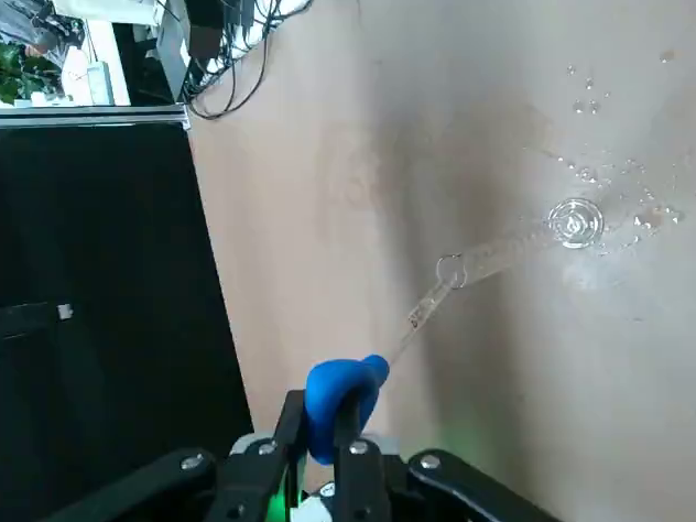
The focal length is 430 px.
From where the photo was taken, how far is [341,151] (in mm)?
792

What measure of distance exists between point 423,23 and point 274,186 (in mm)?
520

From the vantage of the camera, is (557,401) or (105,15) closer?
(557,401)

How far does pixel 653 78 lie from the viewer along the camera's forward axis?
410mm

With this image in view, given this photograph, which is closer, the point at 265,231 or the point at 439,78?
the point at 439,78

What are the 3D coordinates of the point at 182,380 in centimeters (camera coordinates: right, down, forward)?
(-52.3, 37.7, 133.9)

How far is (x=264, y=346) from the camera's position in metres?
1.25

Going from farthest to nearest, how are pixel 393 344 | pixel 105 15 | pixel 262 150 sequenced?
pixel 105 15
pixel 262 150
pixel 393 344

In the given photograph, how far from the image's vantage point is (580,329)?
52.0cm

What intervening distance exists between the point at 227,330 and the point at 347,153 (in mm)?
889

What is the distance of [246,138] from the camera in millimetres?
1060

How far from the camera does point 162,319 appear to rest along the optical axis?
4.284 ft

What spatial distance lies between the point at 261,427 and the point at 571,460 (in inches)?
42.66

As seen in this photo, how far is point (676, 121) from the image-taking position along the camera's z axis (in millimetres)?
404

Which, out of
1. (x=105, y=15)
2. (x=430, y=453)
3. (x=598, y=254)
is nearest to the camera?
(x=430, y=453)

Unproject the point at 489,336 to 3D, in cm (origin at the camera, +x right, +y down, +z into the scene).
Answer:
(20.8, 11.1, 62.6)

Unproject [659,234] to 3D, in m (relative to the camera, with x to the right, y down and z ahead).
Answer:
(0.320, -0.028, 0.435)

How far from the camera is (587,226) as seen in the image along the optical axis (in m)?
0.49

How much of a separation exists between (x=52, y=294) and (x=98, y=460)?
484 mm

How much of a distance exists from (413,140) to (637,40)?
303 mm

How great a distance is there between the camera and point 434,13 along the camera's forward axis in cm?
57.8

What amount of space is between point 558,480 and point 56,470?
4.014 ft

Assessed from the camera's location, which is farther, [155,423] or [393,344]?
[155,423]
